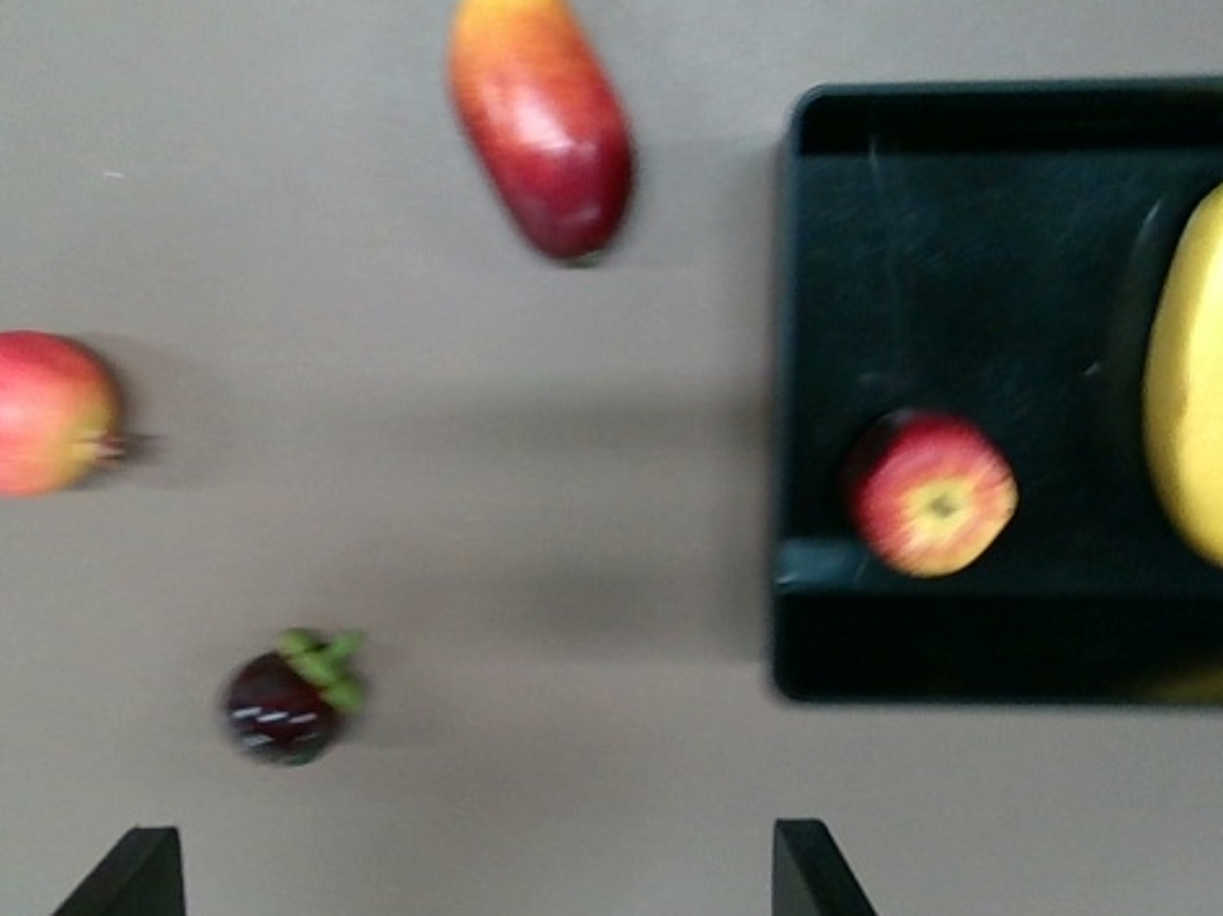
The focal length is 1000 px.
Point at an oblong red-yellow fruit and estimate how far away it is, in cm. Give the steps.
Position in the image: (535, 101)
Edge pixels: (475, 146), (608, 77)
Apparent size = sqrt((608 - 475)^2 + (146 - 77)^2) = 150 px
Real size: about 6.1 cm
Distance = focal length * real size / apparent size = 1000 * 6.1 / 150 = 40.7 cm
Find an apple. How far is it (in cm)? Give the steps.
Position in the image: (932, 494)
Edge pixels: (867, 431), (984, 548)
Apparent size = sqrt((984 - 867)^2 + (548 - 431)^2) = 165 px
Real size: about 7.0 cm
Distance = focal length * real size / apparent size = 1000 * 7.0 / 165 = 42.4 cm
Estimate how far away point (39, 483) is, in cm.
45.8
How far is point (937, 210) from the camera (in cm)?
44.9
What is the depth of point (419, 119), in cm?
45.4
